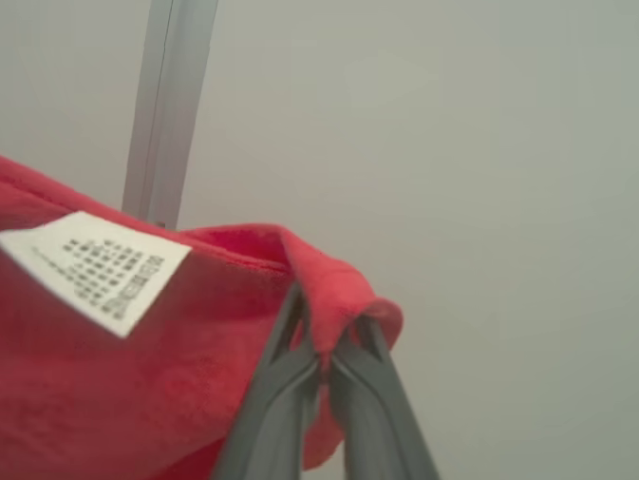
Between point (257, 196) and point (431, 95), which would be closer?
point (431, 95)

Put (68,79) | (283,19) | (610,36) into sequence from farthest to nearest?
(68,79), (283,19), (610,36)

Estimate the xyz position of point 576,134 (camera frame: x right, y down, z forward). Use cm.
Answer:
(18.3, -7.5, 33.4)

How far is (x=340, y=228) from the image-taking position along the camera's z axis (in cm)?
38.2

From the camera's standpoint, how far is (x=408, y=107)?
355 mm

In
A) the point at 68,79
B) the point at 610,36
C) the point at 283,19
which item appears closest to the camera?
the point at 610,36

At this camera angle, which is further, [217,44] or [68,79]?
[68,79]

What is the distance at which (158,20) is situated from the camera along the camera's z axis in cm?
39.3

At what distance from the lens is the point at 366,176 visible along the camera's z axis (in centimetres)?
37.1

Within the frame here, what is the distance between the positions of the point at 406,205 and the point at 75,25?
0.33 metres

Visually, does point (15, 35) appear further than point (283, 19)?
Yes

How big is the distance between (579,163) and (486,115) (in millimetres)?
74

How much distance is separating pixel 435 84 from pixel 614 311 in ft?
0.71

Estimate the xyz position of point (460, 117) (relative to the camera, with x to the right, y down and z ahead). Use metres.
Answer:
(0.104, -0.091, 0.349)

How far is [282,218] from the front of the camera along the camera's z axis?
1.284 ft

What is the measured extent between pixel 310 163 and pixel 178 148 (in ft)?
0.40

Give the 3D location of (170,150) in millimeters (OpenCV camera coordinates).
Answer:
(-131, -79, 411)

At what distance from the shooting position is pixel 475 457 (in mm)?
392

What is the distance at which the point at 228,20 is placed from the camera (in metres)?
0.37

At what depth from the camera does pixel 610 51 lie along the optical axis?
320 millimetres

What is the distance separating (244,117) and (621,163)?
28.4cm

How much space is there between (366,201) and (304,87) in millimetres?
102

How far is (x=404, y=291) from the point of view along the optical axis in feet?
1.25
